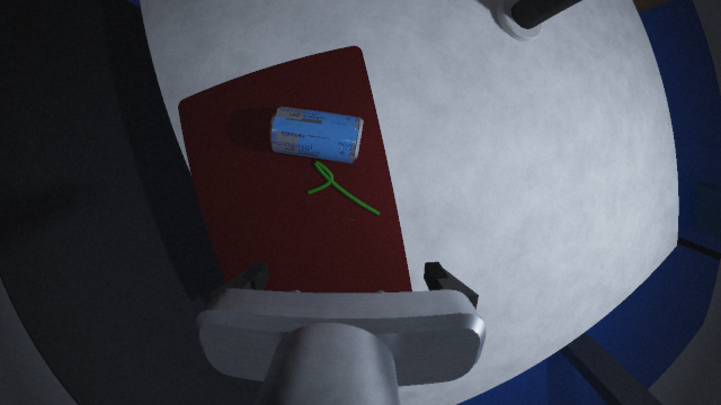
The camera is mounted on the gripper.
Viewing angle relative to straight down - 11 degrees
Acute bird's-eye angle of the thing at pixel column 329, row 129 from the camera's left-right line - 10 degrees
